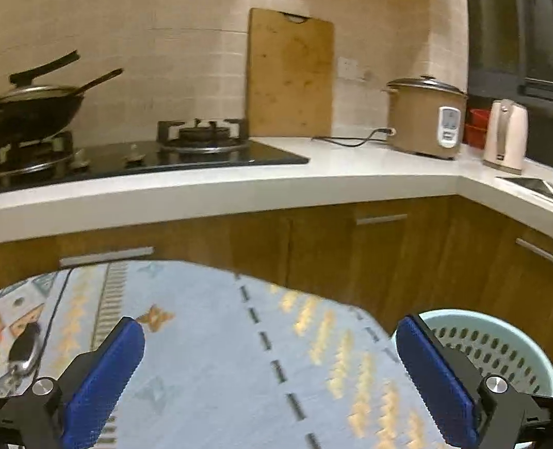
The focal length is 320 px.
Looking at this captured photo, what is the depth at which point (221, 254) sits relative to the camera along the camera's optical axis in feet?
1.624

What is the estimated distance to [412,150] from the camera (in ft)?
2.916

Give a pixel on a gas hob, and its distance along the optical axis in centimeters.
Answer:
(126,159), 50.4 centimeters

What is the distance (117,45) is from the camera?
2.460 ft

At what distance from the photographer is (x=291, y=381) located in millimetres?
243

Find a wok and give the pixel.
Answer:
(23, 109)

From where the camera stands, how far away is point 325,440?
18.8 cm

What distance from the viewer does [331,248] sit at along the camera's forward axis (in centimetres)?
58.7

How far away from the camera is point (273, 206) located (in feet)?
1.593

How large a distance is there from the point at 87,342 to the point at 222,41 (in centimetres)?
93.4

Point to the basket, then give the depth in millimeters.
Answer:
[492,349], 405 millimeters

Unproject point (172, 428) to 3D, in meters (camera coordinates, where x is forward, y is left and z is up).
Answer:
(0.193, 0.078, -0.153)

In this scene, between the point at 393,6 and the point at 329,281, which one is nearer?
the point at 329,281

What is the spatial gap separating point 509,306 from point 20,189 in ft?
3.242

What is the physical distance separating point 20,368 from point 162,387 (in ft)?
0.484

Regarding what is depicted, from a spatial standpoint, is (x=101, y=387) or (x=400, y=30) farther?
(x=400, y=30)

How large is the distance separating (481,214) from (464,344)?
338 mm

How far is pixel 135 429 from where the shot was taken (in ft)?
0.609

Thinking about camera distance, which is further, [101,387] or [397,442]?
[397,442]

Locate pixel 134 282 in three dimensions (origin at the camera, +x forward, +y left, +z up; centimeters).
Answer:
(36.5, 17.8, -7.3)

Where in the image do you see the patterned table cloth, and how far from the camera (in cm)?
(221, 353), 27.1 cm
